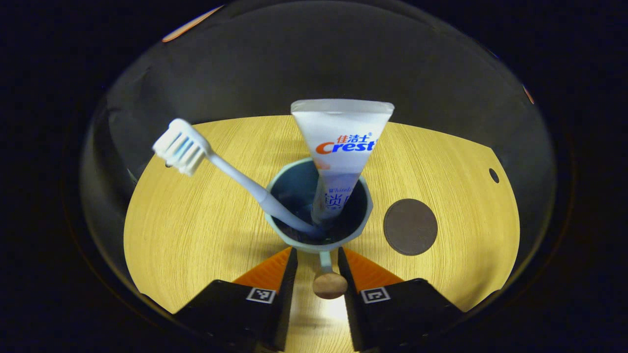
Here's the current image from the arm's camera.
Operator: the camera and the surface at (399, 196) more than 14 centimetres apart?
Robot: Yep.
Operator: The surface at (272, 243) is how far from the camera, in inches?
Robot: 9.7 inches.
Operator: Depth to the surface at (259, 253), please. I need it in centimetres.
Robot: 23.4 centimetres.
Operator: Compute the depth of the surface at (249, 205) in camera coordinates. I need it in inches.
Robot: 11.3 inches.
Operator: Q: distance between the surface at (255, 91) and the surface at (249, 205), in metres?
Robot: 0.255 metres.
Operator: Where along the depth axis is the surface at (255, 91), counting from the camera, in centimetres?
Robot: 24.9 centimetres.
